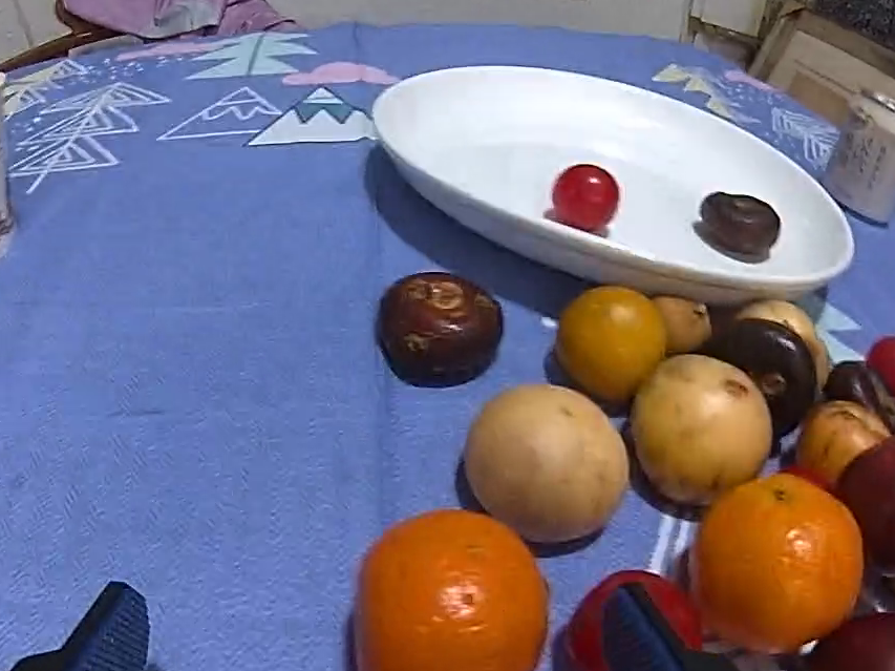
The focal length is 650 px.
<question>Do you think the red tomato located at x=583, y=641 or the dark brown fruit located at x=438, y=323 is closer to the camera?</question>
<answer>red tomato</answer>
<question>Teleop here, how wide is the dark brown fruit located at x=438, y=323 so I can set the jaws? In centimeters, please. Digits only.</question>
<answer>4.1</answer>
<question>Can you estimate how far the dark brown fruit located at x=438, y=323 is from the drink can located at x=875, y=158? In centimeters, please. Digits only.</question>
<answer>38.1</answer>
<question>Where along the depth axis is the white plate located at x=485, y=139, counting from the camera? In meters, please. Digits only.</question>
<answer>0.343</answer>
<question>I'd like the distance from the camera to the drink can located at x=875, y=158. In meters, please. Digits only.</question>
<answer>0.321</answer>
